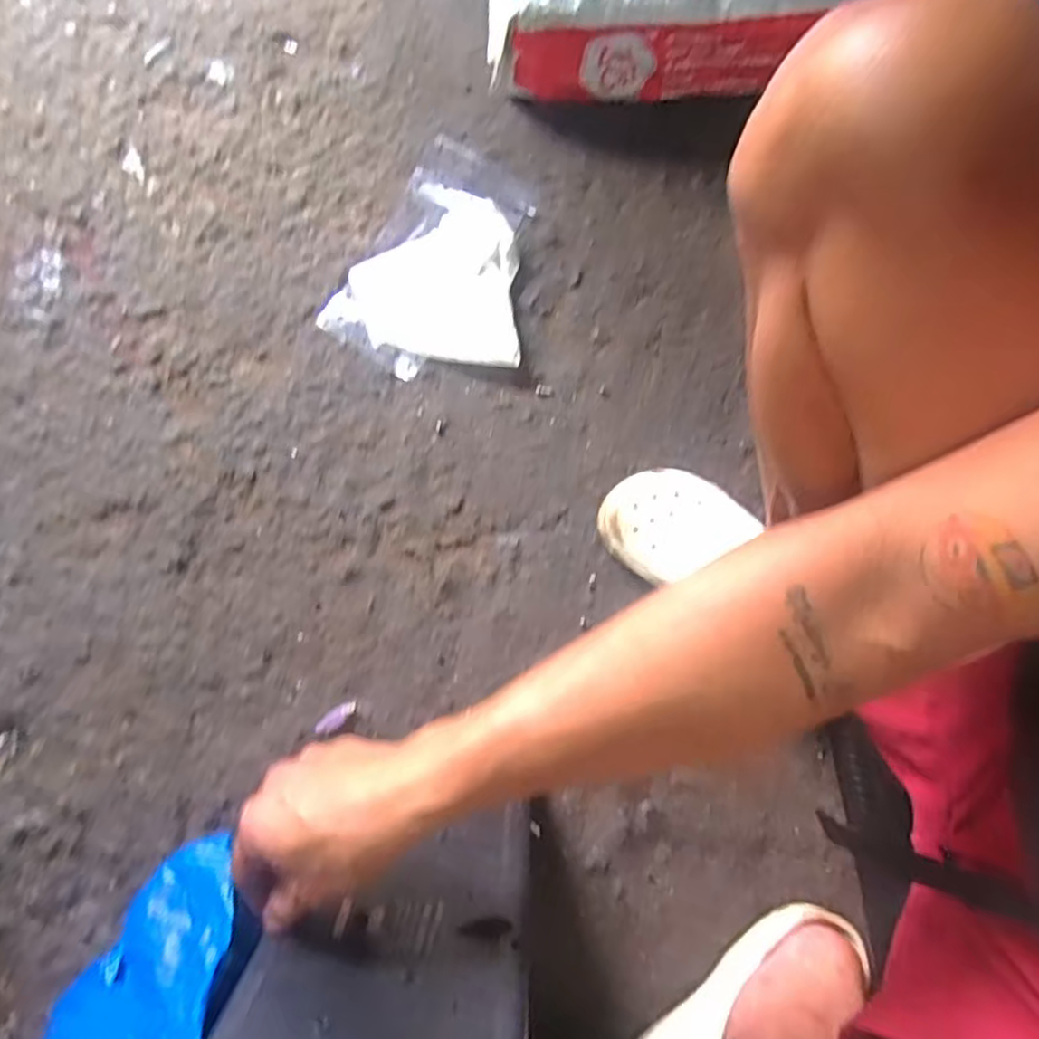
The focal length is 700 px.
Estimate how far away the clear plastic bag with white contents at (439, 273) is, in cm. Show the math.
Endpoints: (523, 182), (394, 377)
True span ≈ 24.7 cm
Apparent span = √((523 - 394)² + (377 - 182)²) = 234 px
Distance = focal length × true span / apparent span = 700 × 24.7 / 234 = 73.9 cm
